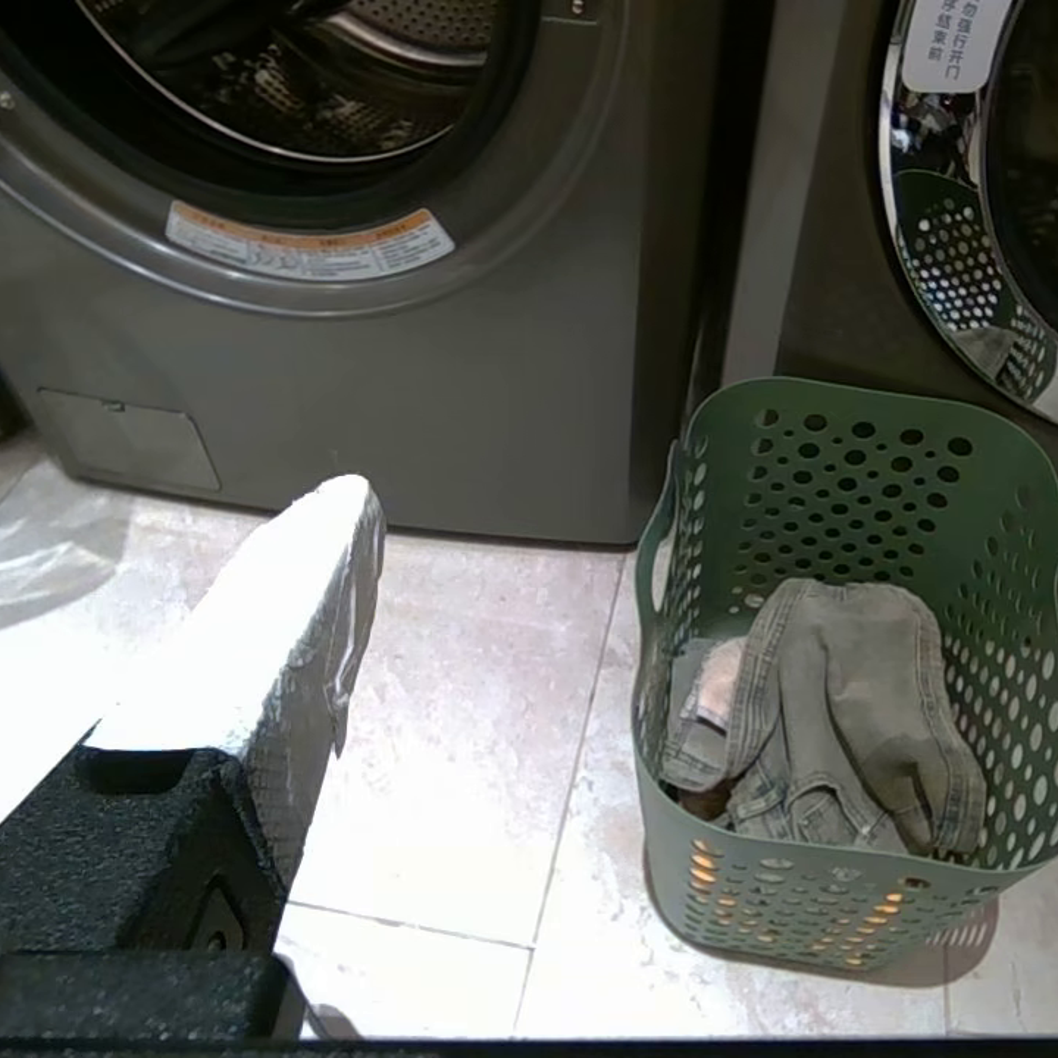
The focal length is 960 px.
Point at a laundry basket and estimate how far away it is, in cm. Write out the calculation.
Location: (841, 482)
Edge pixels: (823, 966), (905, 397)
Size in the image = √((905 - 823)² + (966 - 397)²) = 575 px
Real size ≈ 45.2 cm
Depth = focal length · real size / size in the image = 960 · 45.2 / 575 = 75.5 cm
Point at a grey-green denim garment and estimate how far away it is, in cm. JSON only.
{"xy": [841, 754], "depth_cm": 77.6}
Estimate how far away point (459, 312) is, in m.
0.80
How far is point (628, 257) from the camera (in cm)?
75.7
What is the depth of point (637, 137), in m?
0.68
